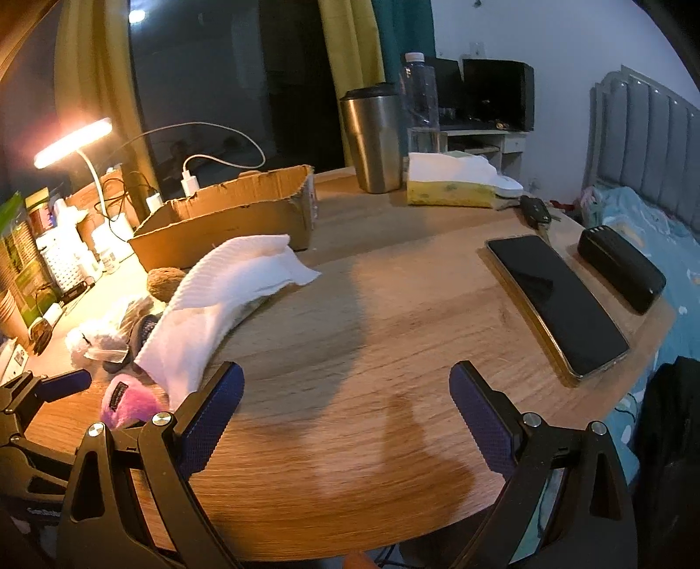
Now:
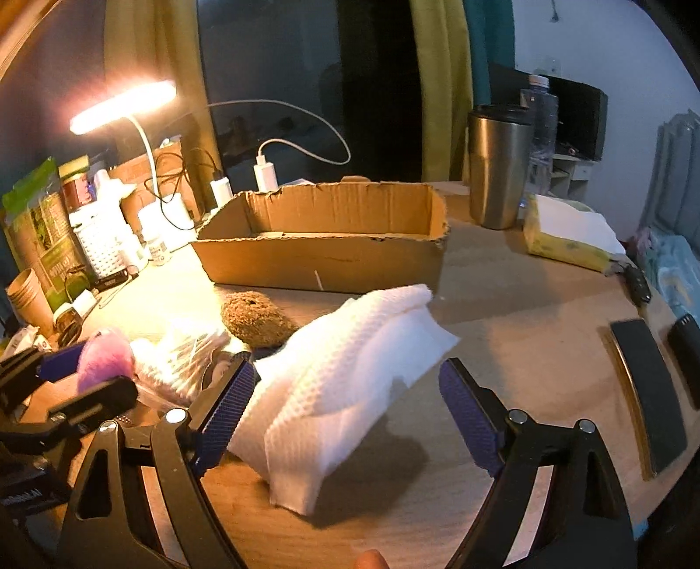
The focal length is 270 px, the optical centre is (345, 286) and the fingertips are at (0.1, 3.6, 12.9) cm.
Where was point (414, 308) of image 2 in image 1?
[276, 251]
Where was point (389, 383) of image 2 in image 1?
[245, 291]
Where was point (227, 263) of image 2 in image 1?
[154, 252]
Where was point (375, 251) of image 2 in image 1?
[247, 217]
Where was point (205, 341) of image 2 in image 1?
[133, 305]
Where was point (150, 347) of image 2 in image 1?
[96, 321]
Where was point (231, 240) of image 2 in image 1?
[153, 232]
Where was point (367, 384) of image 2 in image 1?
[226, 292]
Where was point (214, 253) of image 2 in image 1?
[144, 246]
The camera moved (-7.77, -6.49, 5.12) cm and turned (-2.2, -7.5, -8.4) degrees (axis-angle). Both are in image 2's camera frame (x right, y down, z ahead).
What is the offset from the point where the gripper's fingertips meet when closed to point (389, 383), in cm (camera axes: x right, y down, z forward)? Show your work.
Same point in image 1: (245, 291)
Lens distortion: small
With the camera's turn undone = (245, 291) rotated by (2.2, 7.5, 8.4) degrees = (284, 269)
Shift in y = 269 - 383 = -114 px
Pixels from centre = 269 - 286 = -17 px
Depth = (focal length · move down - pixels from centre · move ahead) / shift = (270 · (-6.49) - (-17) · 5.12) / (-114) = (-1752.3 - (-87.04)) / (-114) = -1665.26 / (-114) = 14.6 cm
Right of the camera ≈ 2.5 cm
Down from the camera ≈ 5.5 cm
Offset = (right, down, depth) - fingertips = (2.5, 5.5, 14.6) - (0.1, 3.6, 12.9) = (2.4, 1.9, 1.7) cm
Between the fingers? no
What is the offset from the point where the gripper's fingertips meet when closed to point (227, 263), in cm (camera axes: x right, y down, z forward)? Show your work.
Same point in image 1: (154, 252)
Lens distortion: too large to triangulate
Estimated depth ≈ 26.7 cm
Right of the camera ≈ -12.6 cm
Down from the camera ≈ -2.5 cm
Offset = (right, down, depth) - fingertips = (-12.6, -2.5, 26.7) - (0.1, 3.6, 12.9) = (-12.7, -6.1, 13.8) cm
Between the fingers? no
